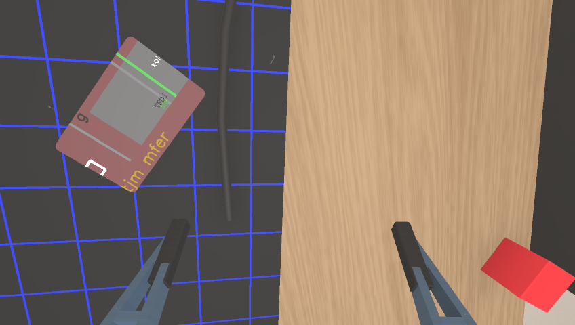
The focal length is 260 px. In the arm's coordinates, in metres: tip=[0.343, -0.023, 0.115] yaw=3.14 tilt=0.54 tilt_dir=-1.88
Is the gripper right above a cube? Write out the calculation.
Cube: at (527, 275)
Going straight down, the gripper lands at: (273, 180)
Offset right in the picture ≈ 0.209 m
Offset up in the picture ≈ -0.083 m
Picture right, in the arm's axes = (cos(yaw), sin(yaw)) = (cos(3.14), sin(3.14)) = (-1.000, 0.002)
Picture up, in the arm's axes = (-sin(yaw), cos(yaw)) = (-0.002, -1.000)
Move = offset right * picture right + offset up * picture up = 0.209 * (-1.000, 0.002) + (-0.083) * (-0.002, -1.000) = (-0.209, 0.083) m
Target = tip + move = (0.343, -0.023) + (-0.209, 0.083) = (0.134, 0.060) m
Length of the move = sqrt((-0.209)^2 + 0.083^2) = 0.225 m
Lined up (within 0.02 m)? 0.225 >= 0.02, so no
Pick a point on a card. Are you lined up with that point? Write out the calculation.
Card: at (130, 116)
Going straight down, the gripper lands at: (273, 180)
Offset right in the picture ≈ -0.091 m
Offset up in the picture ≈ 0.048 m
Picture right, in the arm's axes = (cos(yaw), sin(yaw)) = (cos(3.14), sin(3.14)) = (-1.000, 0.002)
Picture up, in the arm's axes = (-sin(yaw), cos(yaw)) = (-0.002, -1.000)
Move = offset right * picture right + offset up * picture up = -0.091 * (-1.000, 0.002) + 0.048 * (-0.002, -1.000) = (0.091, -0.048) m
Target = tip + move = (0.343, -0.023) + (0.091, -0.048) = (0.434, -0.071) m
Length of the move = sqrt(0.091^2 + (-0.048)^2) = 0.103 m
Lined up (within 0.02 m)? 0.103 >= 0.02, so no
